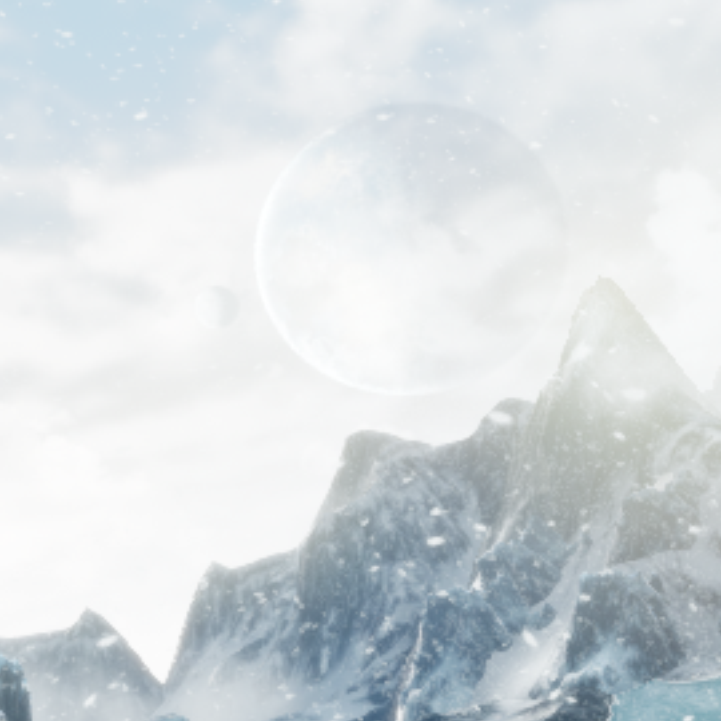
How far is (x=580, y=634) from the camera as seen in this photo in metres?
49.1

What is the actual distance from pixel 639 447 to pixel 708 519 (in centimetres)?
1490

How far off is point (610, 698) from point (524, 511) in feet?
108

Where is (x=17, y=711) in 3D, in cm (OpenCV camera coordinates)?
(-1476, 1565, 4181)

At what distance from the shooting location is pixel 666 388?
7256 cm

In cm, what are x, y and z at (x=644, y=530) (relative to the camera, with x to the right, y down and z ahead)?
(1965, 1158, 5637)

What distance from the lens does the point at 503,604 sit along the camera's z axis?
6284 cm

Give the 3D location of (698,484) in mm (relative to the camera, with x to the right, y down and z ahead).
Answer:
(24876, 9143, 59672)

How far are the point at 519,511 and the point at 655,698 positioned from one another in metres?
34.8

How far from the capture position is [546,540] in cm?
6943

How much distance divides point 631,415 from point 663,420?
177 inches

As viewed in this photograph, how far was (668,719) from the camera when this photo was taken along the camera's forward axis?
34077 mm

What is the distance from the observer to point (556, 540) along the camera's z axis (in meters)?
69.3

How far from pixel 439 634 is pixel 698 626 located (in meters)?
19.3

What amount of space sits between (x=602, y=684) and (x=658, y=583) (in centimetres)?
1011

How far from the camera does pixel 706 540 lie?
53919 mm

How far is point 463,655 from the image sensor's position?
58.4 metres

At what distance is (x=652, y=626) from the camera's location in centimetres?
4740
